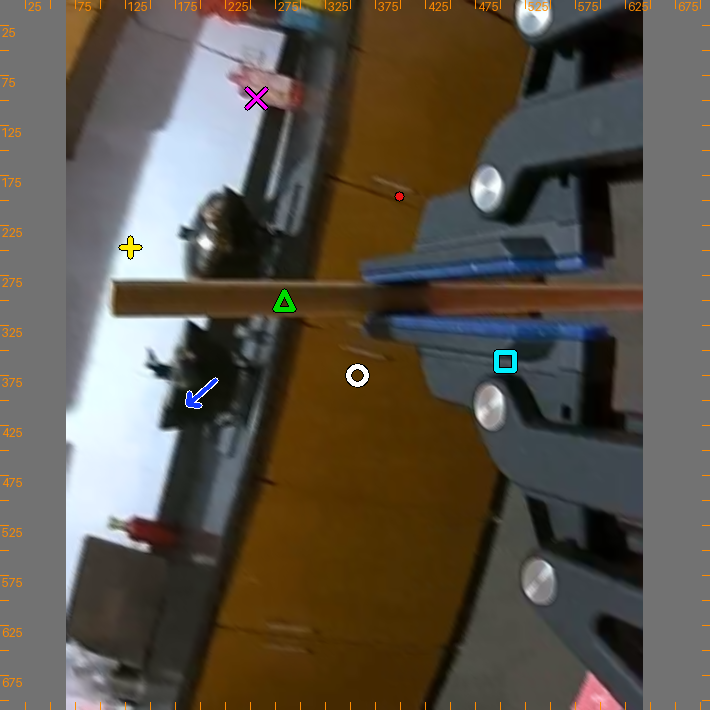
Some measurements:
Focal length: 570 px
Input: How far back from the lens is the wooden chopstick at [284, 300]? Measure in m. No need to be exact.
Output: Around 0.1 m
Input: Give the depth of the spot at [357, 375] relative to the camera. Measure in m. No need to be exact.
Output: Around 1.4 m
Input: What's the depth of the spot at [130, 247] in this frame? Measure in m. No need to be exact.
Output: Around 1.7 m
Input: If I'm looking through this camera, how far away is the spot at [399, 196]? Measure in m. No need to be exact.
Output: Around 1.4 m
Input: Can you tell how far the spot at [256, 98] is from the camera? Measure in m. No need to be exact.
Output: Around 1.8 m
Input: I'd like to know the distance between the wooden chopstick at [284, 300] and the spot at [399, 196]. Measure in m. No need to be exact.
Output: Around 1.4 m
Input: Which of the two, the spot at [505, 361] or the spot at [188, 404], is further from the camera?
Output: The spot at [188, 404]
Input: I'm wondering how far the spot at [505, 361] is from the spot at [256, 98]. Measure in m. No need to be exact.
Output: Around 2.0 m
